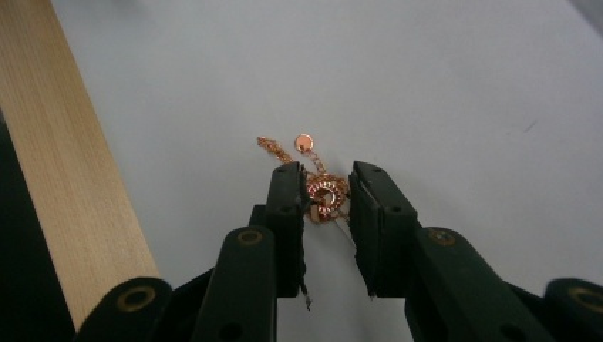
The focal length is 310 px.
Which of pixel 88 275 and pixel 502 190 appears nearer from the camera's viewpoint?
pixel 502 190

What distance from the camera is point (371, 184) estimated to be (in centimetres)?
8.3

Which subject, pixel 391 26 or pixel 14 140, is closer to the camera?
pixel 391 26

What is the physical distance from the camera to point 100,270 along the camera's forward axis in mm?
139

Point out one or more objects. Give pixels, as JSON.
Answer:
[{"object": "rose-gold necklace", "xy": [323, 195]}]

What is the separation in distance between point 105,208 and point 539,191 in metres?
0.183

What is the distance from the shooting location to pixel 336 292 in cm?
11.6

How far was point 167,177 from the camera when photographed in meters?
0.129

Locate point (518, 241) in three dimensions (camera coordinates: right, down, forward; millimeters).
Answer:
(80, 26, 113)

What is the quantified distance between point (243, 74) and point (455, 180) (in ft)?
0.317

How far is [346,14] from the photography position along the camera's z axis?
134mm

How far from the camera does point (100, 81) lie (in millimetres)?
137

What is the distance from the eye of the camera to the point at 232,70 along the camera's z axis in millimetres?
135

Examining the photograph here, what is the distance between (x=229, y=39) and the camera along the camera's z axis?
0.137 meters

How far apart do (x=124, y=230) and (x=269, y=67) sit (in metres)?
0.098

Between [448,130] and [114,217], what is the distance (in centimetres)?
15.0

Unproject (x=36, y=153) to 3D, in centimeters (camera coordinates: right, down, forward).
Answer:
(-13.0, -0.9, 15.0)

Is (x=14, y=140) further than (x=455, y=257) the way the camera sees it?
Yes
